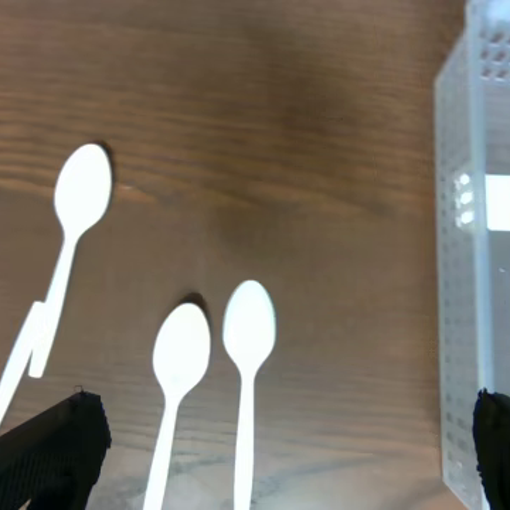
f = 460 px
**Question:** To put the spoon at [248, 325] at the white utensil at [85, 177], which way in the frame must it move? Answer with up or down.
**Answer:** up

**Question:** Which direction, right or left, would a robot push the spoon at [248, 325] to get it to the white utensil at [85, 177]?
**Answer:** left

